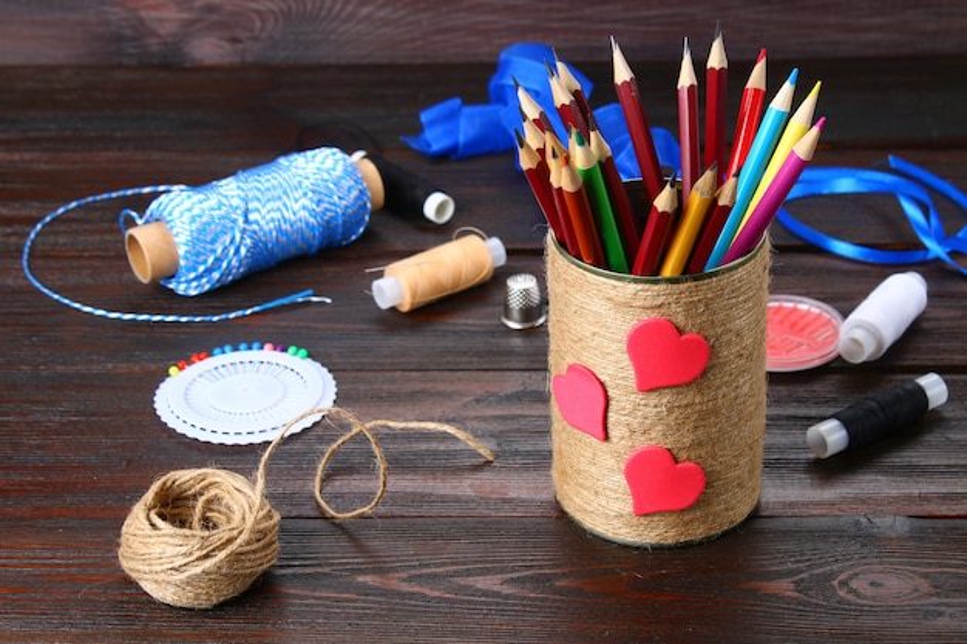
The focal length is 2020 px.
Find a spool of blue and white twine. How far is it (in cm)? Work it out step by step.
Position in the image: (241, 226)
Opposite edges: (31, 281), (368, 192)
Apparent span = √((368 - 31)² + (281 - 192)²) = 349 px
Physical span ≈ 18.5 cm
Depth = focal length · physical span / apparent span = 2020 · 18.5 / 349 = 107.1 cm
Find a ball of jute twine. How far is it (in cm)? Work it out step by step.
Position in the image: (232, 519)
Opposite edges: (127, 572), (445, 423)
Apparent span = √((445 - 127)² + (572 - 423)²) = 351 px
Physical span ≈ 14.0 cm
Depth = focal length · physical span / apparent span = 2020 · 14.0 / 351 = 80.6 cm
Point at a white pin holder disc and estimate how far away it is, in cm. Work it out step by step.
Position in the image: (244, 396)
Opposite edges: (155, 408), (334, 385)
Apparent span = √((334 - 155)² + (408 - 385)²) = 180 px
Physical span ≈ 8.5 cm
Depth = focal length · physical span / apparent span = 2020 · 8.5 / 180 = 95.4 cm
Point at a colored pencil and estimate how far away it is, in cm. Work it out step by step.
Position in the image: (756, 164)
Opposite edges: (709, 269), (794, 70)
Apparent span = √((794 - 709)² + (269 - 70)²) = 216 px
Physical span ≈ 8.3 cm
Depth = focal length · physical span / apparent span = 2020 · 8.3 / 216 = 77.6 cm
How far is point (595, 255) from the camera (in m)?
0.779
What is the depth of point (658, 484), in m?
0.807
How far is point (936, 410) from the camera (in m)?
0.920
